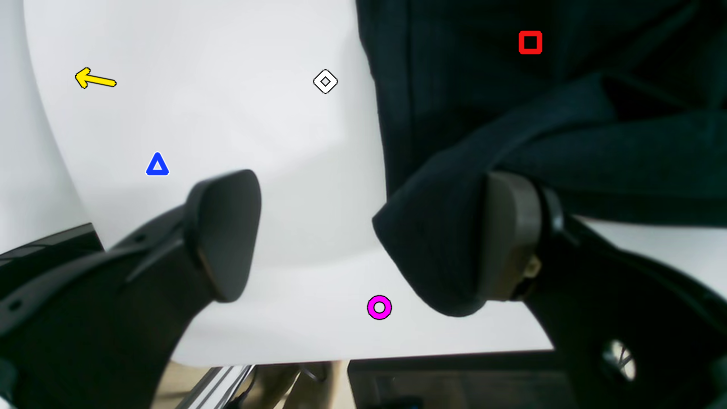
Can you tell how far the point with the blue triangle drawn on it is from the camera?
0.25 m
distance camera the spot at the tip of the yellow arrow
0.25 m
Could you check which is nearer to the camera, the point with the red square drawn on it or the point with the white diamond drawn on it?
the point with the red square drawn on it
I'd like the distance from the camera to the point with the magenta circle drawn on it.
0.24 m
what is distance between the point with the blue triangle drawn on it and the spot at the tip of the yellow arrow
0.10 m
